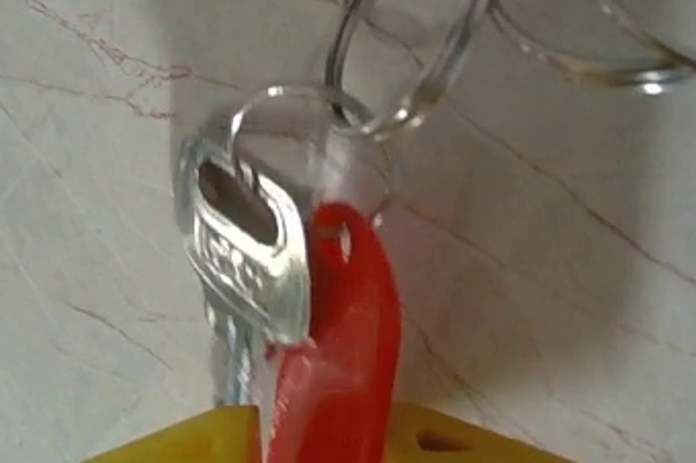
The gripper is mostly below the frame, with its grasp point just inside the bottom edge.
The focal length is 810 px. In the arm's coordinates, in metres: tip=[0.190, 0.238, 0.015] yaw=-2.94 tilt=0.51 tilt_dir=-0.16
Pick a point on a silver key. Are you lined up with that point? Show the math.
Silver key: pixel (252, 246)
Going straight down, the gripper lands at: (312, 450)
Offset right in the picture ≈ -0.006 m
Offset up in the picture ≈ 0.026 m
Picture right, in the arm's axes = (cos(yaw), sin(yaw)) = (cos(-2.94), sin(-2.94)) = (-0.980, -0.200)
Picture up, in the arm's axes = (-sin(yaw), cos(yaw)) = (0.200, -0.980)
Move = offset right × picture right + offset up × picture up = -0.006 × (-0.980, -0.200) + 0.026 × (0.200, -0.980) = (0.011, -0.024) m
Goal = tip + move = (0.190, 0.238) + (0.011, -0.024) = (0.201, 0.214) m
Distance to move = √(0.011² + (-0.024)²) = 0.026 m
Lined up (within 0.02 m)? 0.026 ≥ 0.02, so no
